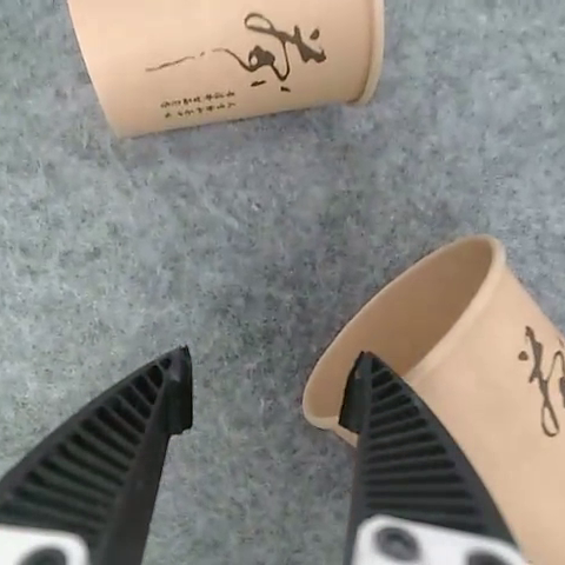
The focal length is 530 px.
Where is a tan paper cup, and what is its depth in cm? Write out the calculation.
Location: (171, 64)
Endpoints: (87, 67), (380, 67)
Size in the image = 380 - 87 = 293 px
Real size ~ 8.8 cm
Distance = focal length * real size / size in the image = 530 * 8.8 / 293 = 15.9 cm
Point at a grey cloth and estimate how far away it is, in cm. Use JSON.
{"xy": [30, 253], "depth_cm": 19.4}
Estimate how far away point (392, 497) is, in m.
0.086
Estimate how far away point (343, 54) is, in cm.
15.9
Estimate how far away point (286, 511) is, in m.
0.180
